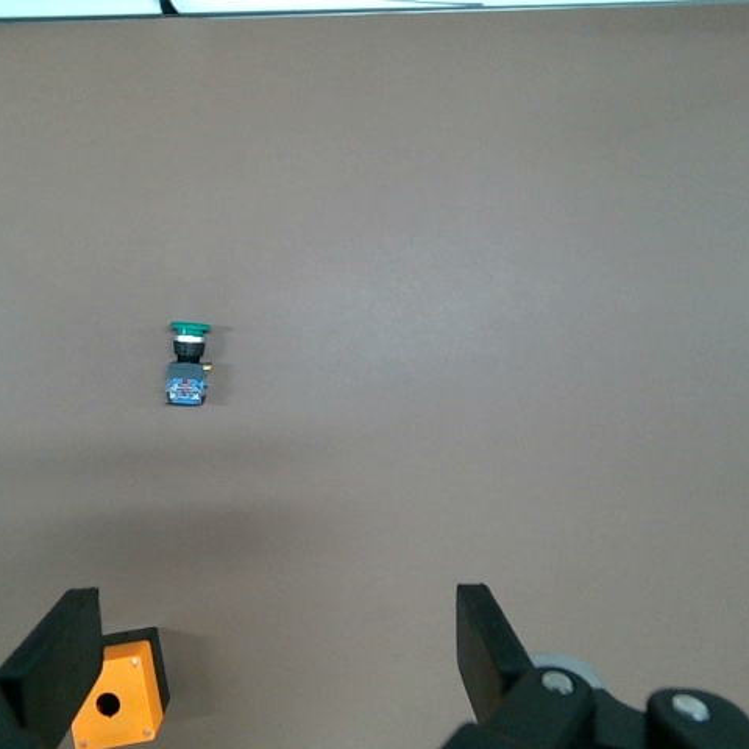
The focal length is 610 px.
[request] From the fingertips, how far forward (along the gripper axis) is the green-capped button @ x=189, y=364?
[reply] about 0.411m
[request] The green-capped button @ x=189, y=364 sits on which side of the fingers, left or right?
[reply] left
